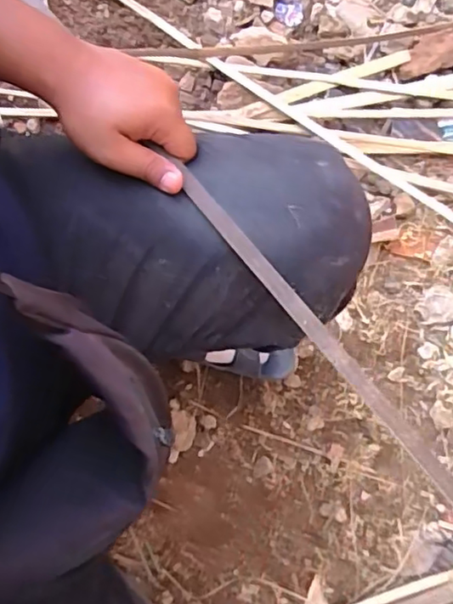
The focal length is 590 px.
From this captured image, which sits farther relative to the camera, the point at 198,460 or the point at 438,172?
the point at 438,172

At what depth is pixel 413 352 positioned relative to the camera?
2.767 feet

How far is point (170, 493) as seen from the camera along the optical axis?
786 millimetres

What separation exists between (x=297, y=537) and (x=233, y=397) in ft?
0.606

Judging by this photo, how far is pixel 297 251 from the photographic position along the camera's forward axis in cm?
43.9

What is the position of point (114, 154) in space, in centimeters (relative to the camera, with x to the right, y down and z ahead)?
(-8.1, -10.7, 41.0)

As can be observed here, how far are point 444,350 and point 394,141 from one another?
304 mm

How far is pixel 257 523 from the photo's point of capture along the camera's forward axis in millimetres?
788

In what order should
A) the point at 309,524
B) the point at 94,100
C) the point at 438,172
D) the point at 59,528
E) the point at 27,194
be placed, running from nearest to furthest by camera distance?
the point at 59,528 < the point at 94,100 < the point at 27,194 < the point at 309,524 < the point at 438,172

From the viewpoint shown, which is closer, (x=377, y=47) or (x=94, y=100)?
(x=94, y=100)

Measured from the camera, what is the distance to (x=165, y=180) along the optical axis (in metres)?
0.422

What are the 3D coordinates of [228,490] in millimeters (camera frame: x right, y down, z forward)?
(0, 237, 793)

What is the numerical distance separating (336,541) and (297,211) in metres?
0.517

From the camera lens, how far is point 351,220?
1.419 ft

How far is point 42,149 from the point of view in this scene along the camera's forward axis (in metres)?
0.470

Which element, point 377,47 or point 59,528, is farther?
point 377,47

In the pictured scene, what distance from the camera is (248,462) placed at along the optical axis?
0.803 metres

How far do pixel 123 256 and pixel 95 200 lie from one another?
0.157 ft

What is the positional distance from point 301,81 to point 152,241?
571 millimetres

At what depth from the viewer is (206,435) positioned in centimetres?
79.5

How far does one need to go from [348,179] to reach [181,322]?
167mm

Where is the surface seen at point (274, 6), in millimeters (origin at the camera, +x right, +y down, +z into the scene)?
(79, -485, 913)

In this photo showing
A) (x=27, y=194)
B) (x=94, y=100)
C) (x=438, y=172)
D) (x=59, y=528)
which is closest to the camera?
(x=59, y=528)
